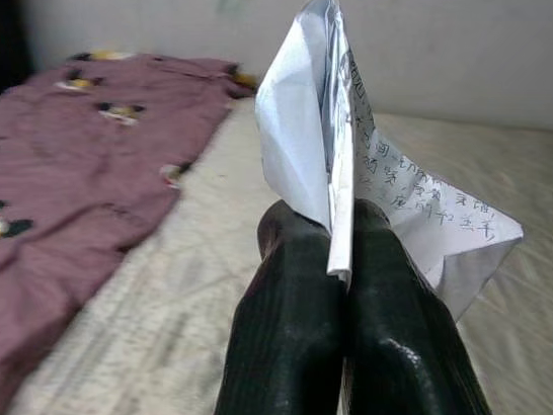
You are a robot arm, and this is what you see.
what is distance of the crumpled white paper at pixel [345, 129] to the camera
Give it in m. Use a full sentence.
As far as I can tell, the crumpled white paper at pixel [345, 129] is 0.081 m from the camera.
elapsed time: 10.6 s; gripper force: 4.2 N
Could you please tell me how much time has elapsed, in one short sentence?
The elapsed time is 10.6 s.
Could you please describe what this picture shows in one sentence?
A black two-fingered gripper holds a creased white sheet with handwriting on it above a pale, wrinkled surface, with a mauve patterned cloth lying to the left.
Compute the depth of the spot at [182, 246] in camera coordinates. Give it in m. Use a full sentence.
Looking through the camera, the spot at [182, 246] is about 0.697 m away.
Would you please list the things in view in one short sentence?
I can see a white sheet with handwriting, black gripper fingers, a mauve patterned cloth, a pale covering and a plain wall.
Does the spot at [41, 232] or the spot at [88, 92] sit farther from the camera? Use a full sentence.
Measured from the camera, the farther of the spot at [41, 232] and the spot at [88, 92] is the spot at [88, 92].
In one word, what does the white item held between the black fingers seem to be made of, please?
Paper
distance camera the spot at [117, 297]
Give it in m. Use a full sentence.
The camera is separated from the spot at [117, 297] by 0.603 m.
